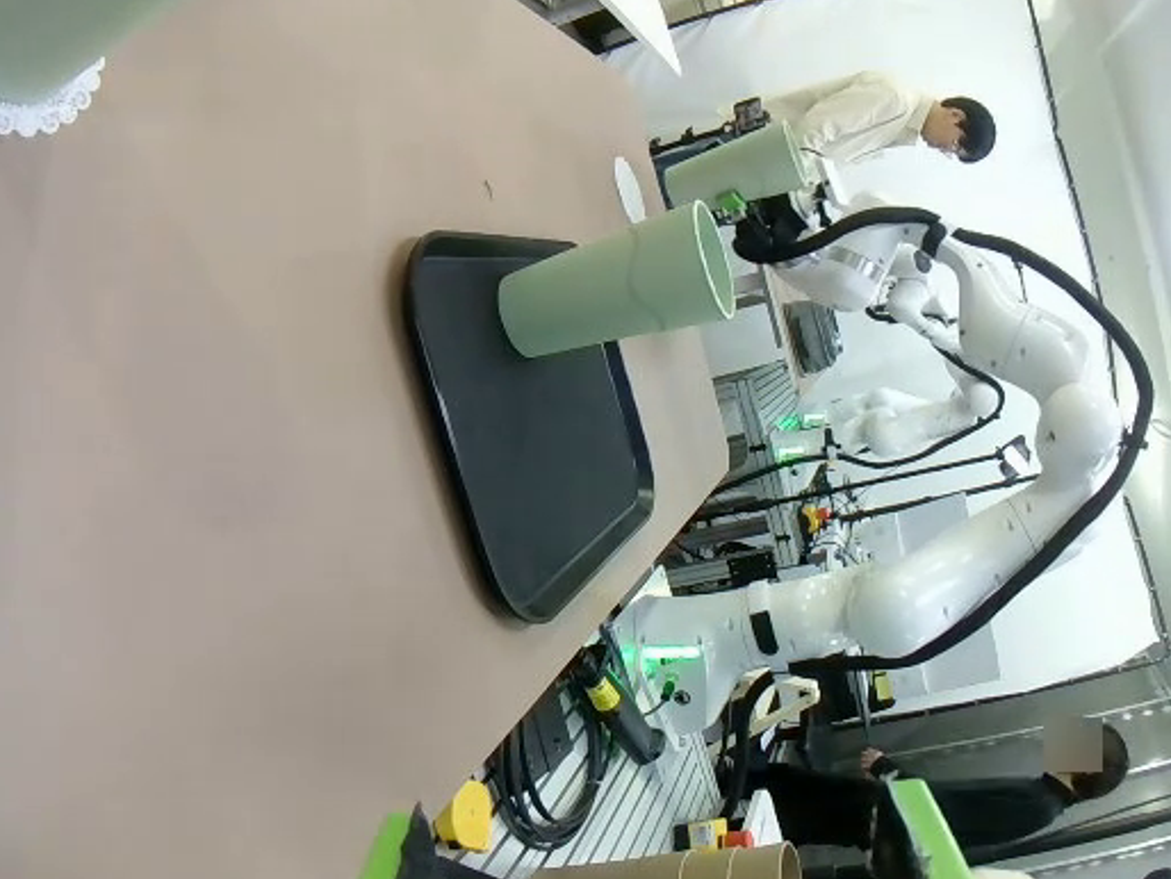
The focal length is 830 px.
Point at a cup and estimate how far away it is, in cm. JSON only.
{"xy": [657, 278], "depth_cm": 52.0}
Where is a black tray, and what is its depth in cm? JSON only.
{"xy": [545, 445], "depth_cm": 61.9}
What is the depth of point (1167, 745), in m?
3.66
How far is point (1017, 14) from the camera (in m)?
2.46
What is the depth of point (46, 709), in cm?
20.4
